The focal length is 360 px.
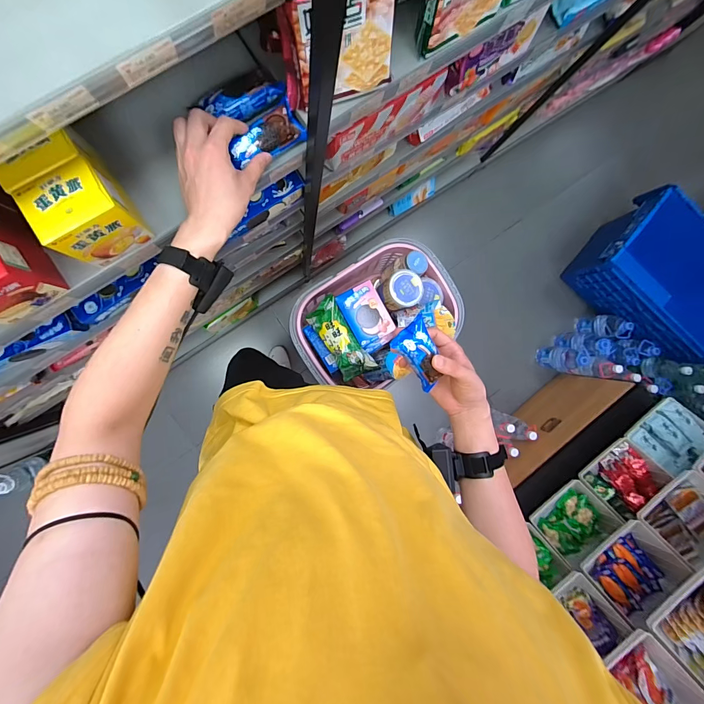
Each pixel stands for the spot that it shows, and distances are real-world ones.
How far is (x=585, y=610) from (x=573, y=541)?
0.688 feet

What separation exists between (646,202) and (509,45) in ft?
4.18

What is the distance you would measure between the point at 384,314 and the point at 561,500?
1015 mm

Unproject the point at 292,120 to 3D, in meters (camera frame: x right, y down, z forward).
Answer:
(-0.083, -0.321, 0.483)

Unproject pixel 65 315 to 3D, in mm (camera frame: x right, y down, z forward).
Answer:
(-469, -60, 569)

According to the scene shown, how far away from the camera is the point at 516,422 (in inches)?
59.83

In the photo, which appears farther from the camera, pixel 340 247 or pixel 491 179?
pixel 491 179

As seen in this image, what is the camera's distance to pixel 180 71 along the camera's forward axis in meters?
0.47

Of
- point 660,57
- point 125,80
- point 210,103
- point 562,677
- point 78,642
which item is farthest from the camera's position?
point 660,57

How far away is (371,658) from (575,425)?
4.920ft

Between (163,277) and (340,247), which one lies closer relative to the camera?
(163,277)

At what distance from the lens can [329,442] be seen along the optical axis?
16.18 inches

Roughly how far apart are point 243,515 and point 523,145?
6.012ft

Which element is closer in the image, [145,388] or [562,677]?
[562,677]

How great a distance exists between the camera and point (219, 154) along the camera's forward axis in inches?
15.72

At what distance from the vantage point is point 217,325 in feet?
4.32

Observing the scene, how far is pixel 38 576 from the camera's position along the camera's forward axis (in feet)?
0.81

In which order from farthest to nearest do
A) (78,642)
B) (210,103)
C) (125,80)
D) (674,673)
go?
(674,673) → (210,103) → (125,80) → (78,642)

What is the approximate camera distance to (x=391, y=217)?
1.48 metres

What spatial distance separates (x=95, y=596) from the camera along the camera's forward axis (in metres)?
0.25

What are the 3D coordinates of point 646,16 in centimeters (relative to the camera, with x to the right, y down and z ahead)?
(87.9, -100.5, 106.5)

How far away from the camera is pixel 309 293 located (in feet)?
2.92

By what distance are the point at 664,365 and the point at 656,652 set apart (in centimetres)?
124.1
